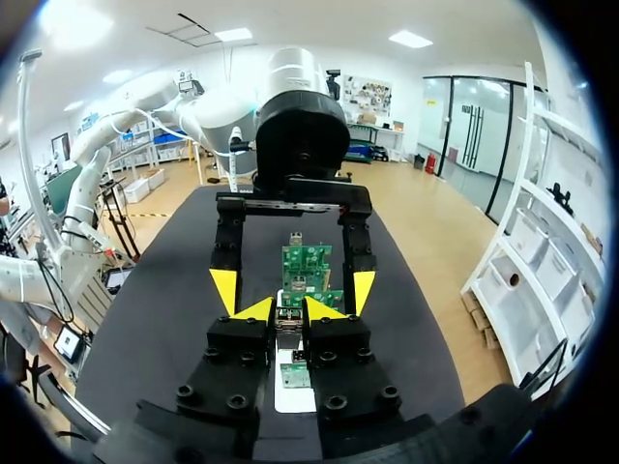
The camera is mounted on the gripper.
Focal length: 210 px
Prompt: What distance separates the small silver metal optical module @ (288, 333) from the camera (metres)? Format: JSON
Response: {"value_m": 0.10}

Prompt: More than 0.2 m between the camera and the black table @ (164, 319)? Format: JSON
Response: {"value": true}

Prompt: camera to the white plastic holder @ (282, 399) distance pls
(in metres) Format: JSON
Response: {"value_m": 0.20}

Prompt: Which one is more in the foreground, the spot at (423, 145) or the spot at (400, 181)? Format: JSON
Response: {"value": "spot at (400, 181)"}

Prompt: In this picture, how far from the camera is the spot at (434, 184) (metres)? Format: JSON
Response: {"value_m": 3.08}

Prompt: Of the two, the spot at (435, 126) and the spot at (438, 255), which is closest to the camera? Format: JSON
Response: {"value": "spot at (438, 255)"}

